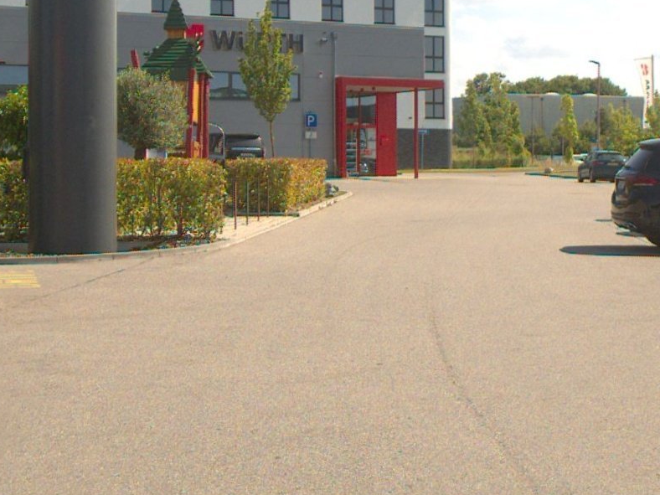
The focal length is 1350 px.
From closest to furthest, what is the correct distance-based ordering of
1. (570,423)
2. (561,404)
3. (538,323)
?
1. (570,423)
2. (561,404)
3. (538,323)

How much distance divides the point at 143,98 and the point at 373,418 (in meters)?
19.9

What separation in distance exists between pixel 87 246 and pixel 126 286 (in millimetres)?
4216

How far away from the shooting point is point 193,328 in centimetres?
1159

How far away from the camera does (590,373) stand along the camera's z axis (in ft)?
31.2

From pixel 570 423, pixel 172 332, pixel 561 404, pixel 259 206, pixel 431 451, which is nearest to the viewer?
pixel 431 451

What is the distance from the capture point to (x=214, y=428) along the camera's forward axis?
7.57 metres

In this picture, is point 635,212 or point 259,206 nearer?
point 635,212

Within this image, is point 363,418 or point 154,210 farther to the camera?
point 154,210

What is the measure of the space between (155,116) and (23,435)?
20.1 meters

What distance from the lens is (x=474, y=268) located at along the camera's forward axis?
17201 millimetres

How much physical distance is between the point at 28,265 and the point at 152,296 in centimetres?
354

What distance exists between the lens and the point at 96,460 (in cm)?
689

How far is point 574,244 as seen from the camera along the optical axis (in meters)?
21.7

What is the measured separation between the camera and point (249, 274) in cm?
1611

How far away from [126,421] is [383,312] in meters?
5.32

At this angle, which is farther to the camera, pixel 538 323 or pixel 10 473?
pixel 538 323

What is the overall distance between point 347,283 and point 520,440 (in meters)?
7.94

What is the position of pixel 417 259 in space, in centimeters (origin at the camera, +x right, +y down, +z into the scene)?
(118, 15, 1825)

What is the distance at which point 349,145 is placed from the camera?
60536 mm

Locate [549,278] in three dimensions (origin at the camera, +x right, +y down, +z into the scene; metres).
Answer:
(2.62, 0.35, 16.20)

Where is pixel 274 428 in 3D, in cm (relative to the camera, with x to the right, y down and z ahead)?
(-31, 95, 756)

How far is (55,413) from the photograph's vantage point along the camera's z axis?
26.1 feet
